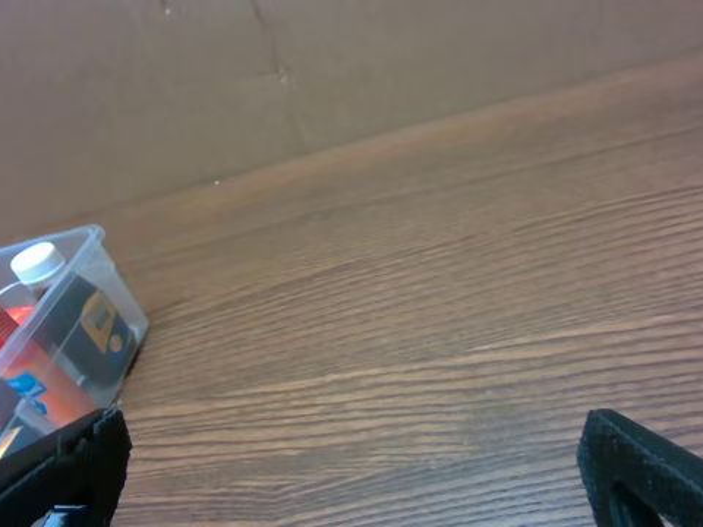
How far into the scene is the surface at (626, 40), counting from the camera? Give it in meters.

The surface at (626, 40) sits about 0.525 m away.

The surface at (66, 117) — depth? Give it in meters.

Roughly 0.606 m from the viewpoint.

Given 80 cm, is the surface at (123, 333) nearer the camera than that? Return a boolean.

true

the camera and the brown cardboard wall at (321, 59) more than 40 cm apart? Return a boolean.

true

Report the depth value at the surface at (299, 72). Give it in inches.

22.3 in from the camera.

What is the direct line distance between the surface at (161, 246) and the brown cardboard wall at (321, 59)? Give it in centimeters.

28.6 cm or so.

